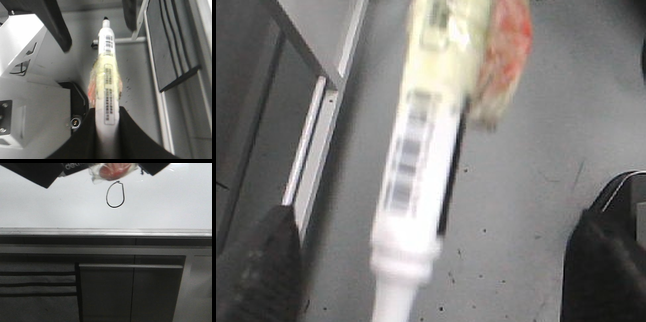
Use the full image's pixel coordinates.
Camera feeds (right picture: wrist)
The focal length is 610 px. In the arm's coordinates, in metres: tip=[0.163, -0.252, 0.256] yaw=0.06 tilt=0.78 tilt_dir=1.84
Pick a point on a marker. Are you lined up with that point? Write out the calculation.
Marker: at (437, 80)
Going straight down, the gripper lands at: (435, 250)
Offset right in the picture ≈ 0.003 m
Offset up in the picture ≈ 0.029 m
Picture right, in the arm's axes = (cos(yaw), sin(yaw)) = (cos(0.06), sin(0.06)) = (0.998, 0.060)
Picture up, in the arm's axes = (-sin(yaw), cos(yaw)) = (-0.060, 0.998)
Move = offset right · picture right + offset up · picture up = 0.003 · (0.998, 0.060) + 0.029 · (-0.060, 0.998) = (0.001, 0.029) m
Target = tip + move = (0.163, -0.252) + (0.001, 0.029) = (0.164, -0.223) m
Length of the move = √(0.001² + 0.029²) = 0.029 m
Lined up (within 0.02 m)? 0.029 ≥ 0.02, so no
